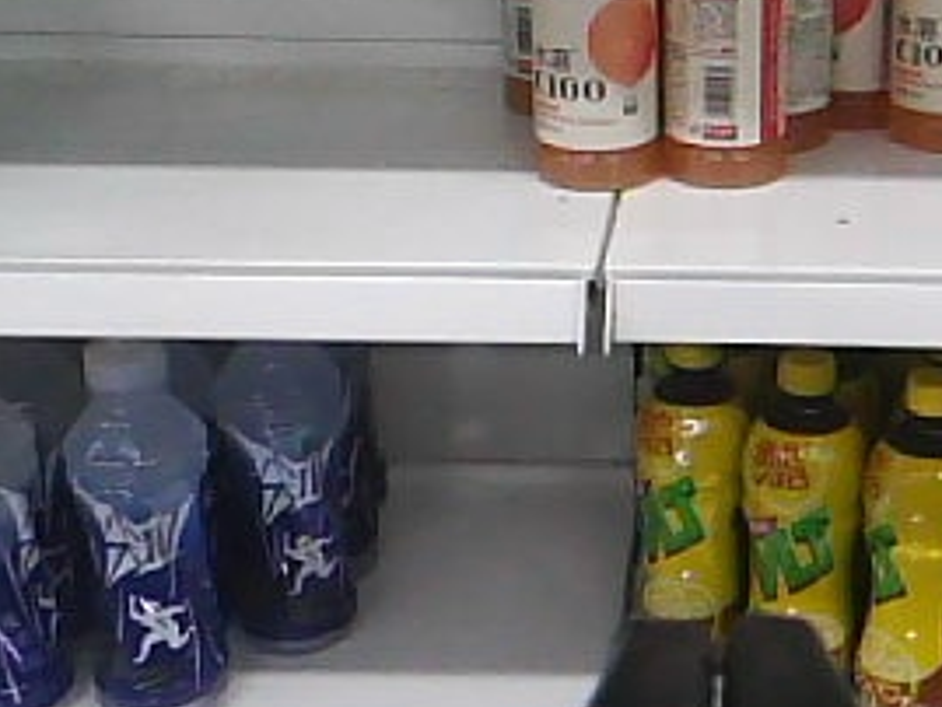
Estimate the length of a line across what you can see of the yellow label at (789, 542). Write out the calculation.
True size: about 5.7 cm
Opposite edges: (750, 541), (855, 546)
Apparent size = sqrt((855 - 750)^2 + (546 - 541)^2) = 105 px
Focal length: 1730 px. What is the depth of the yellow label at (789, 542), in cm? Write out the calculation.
Distance = focal length * true size / apparent size = 1730 * 5.7 / 105 = 93.9 cm
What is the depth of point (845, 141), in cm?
96.3
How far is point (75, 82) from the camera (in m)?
1.061
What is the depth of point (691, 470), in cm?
95.8
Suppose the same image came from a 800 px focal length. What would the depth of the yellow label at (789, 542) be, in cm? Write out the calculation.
Distance = focal length * true size / apparent size = 800 * 5.7 / 105 = 43.4 cm
